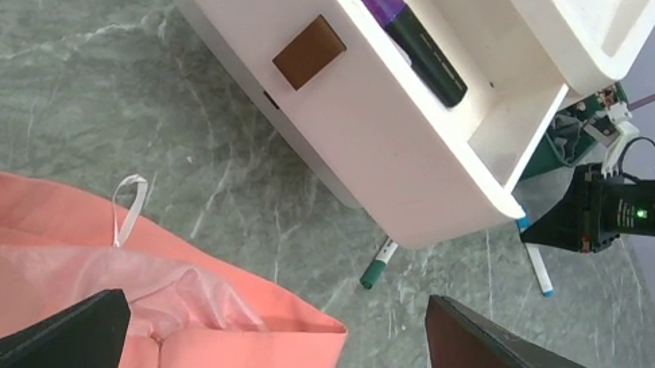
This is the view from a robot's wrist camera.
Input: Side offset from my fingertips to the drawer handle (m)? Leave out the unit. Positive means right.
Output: 0.014
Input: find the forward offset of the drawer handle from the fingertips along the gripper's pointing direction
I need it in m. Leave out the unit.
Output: 0.154
